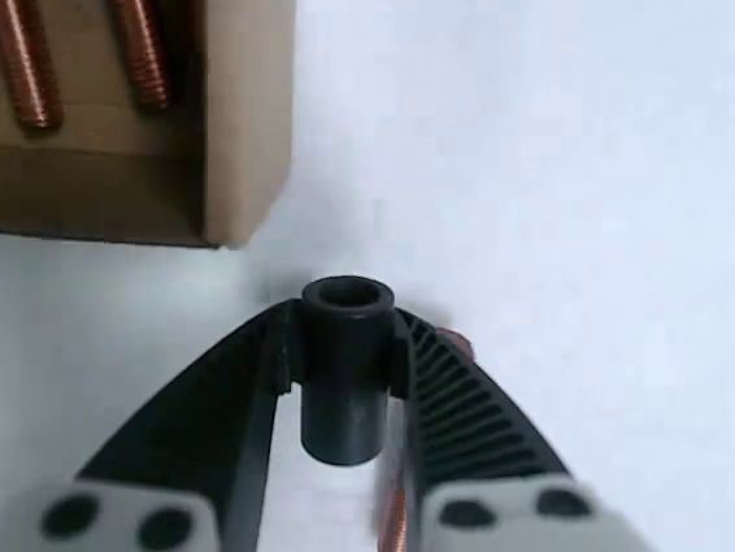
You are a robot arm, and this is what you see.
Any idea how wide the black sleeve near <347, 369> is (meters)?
Best guess: 0.02 m.
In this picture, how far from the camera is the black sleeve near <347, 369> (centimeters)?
Somewhere near 12 cm.
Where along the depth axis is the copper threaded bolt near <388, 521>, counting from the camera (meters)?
I'd estimate 0.17 m.
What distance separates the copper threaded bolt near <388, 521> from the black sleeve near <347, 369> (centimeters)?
About 7 cm, straight-line.
